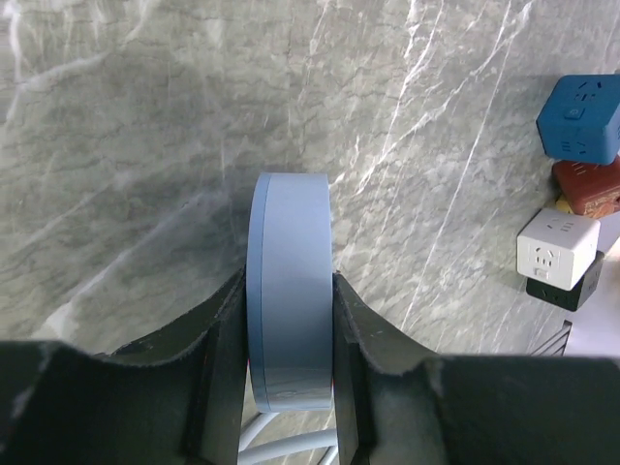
> How wide is the plug seen at x=556, y=244, for grasping purposes?
approximately 0.083 m
> What's the distance from my viewpoint to the plug seen at x=556, y=244?
approximately 0.391 m
> Give an estimate of the distance between the plug seen at x=556, y=244 and the blue cube seen at x=577, y=123.
approximately 0.123 m
